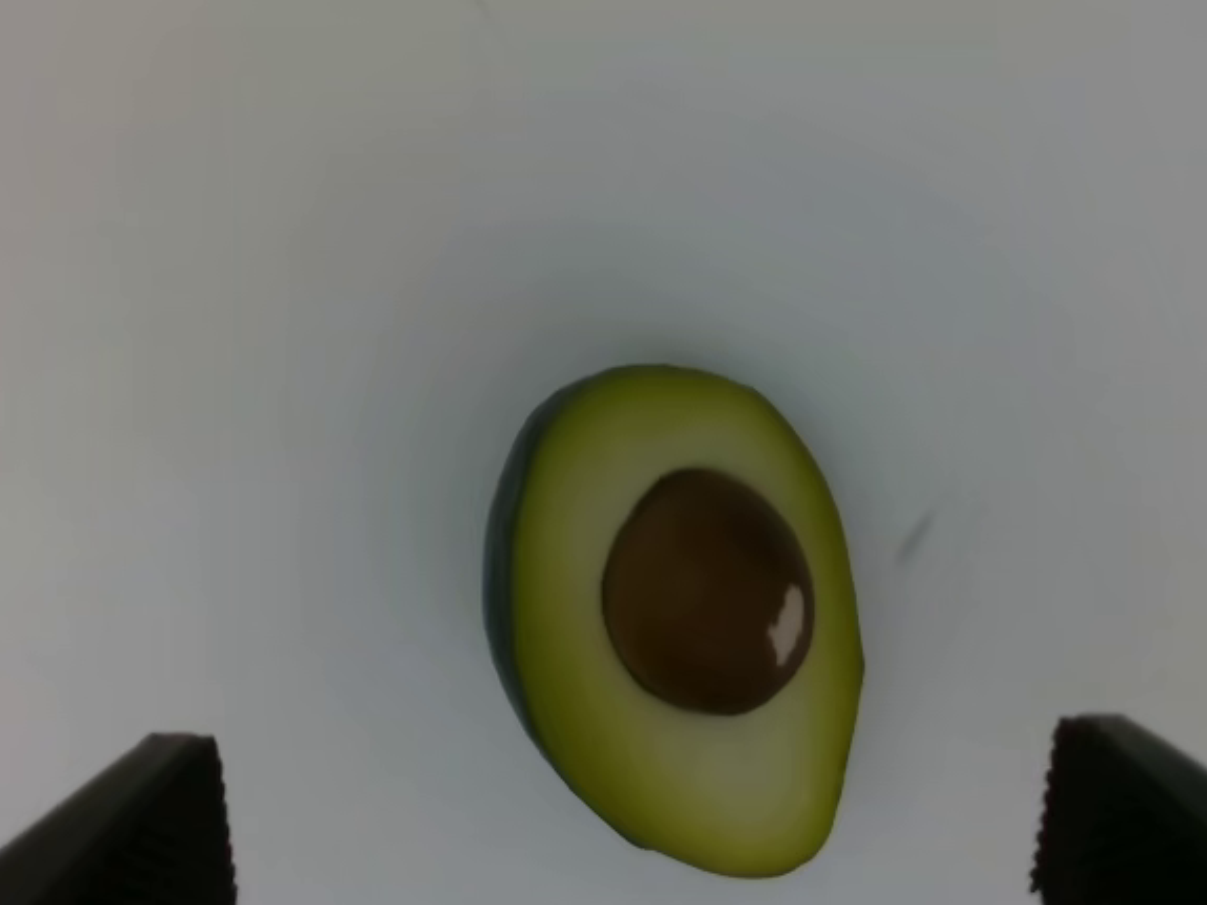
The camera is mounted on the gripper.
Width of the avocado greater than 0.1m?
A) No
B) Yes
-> A)
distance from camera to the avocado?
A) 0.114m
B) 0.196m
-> B)
